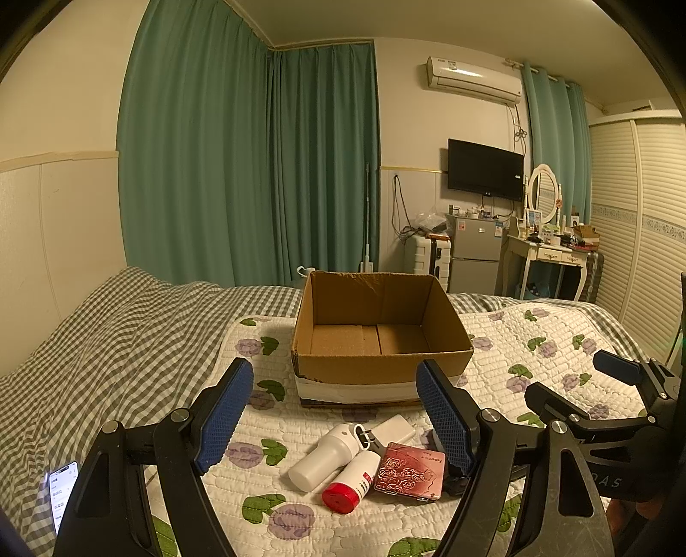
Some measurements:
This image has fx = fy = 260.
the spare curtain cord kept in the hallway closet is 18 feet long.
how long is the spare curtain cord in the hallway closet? 18 feet
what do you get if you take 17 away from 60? 43
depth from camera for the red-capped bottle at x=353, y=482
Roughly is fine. about 205 mm
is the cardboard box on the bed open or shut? the cardboard box is open at the top.
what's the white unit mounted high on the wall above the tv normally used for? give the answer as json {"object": "air conditioner", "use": "cooling or heating the room"}
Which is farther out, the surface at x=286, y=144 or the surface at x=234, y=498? the surface at x=286, y=144
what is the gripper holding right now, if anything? the gripper isn't holding anything, its jaws are apart and empty.
